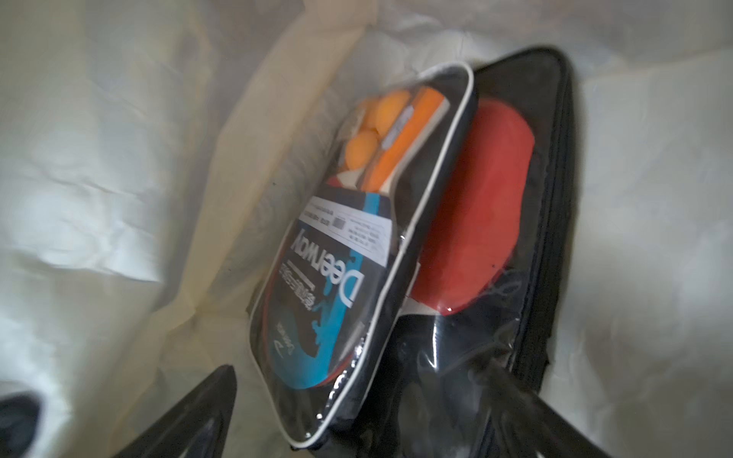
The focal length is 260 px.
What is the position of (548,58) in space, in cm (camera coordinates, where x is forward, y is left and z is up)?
(15.0, -11.1, 9.3)

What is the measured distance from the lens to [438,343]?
157 mm

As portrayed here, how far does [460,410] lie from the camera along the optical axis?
14.0cm

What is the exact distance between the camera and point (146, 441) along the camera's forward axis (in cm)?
6.3

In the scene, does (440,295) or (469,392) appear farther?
(440,295)

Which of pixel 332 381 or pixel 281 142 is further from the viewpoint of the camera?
pixel 281 142

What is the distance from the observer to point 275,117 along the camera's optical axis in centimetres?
23.1

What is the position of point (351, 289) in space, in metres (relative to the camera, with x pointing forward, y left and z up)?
(0.167, 0.005, -0.036)

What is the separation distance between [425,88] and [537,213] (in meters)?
0.104

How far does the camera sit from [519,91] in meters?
0.161

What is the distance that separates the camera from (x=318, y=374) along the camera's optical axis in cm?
16.4

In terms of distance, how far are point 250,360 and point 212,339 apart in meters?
0.045

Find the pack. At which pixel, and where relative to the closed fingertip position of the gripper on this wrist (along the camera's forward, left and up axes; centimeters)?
(348,254), offset (8.6, 0.8, 3.5)

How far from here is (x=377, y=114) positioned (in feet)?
0.688

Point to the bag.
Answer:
(119, 166)

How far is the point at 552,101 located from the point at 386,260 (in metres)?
0.125

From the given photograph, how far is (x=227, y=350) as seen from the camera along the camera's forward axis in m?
0.254

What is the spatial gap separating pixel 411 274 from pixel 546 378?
0.280 feet

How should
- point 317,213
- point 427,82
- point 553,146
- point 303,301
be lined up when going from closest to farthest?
point 553,146
point 427,82
point 303,301
point 317,213
